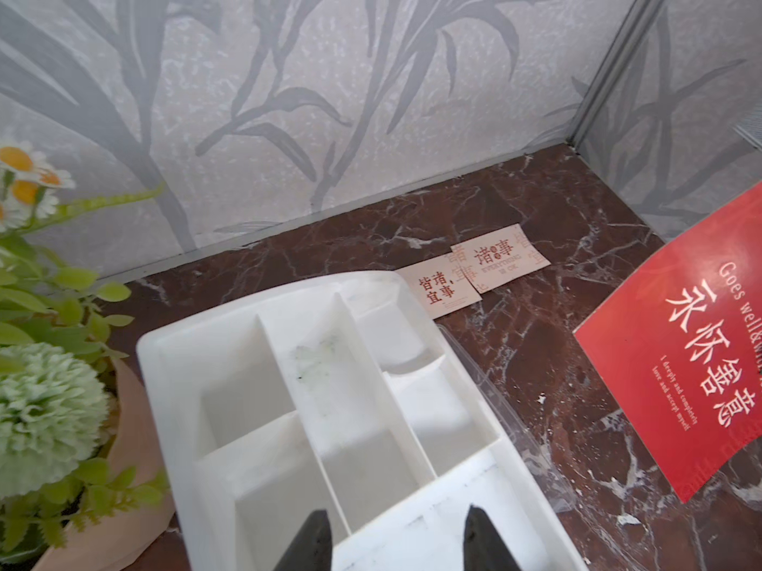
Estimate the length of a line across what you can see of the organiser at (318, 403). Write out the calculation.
Real span ≈ 17.9 cm
Edges: (182, 530), (513, 447)
Span in pixels = √((513 − 182)² + (530 − 447)²) = 341 px
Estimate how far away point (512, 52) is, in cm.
58.6
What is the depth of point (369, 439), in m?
0.237
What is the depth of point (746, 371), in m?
0.180
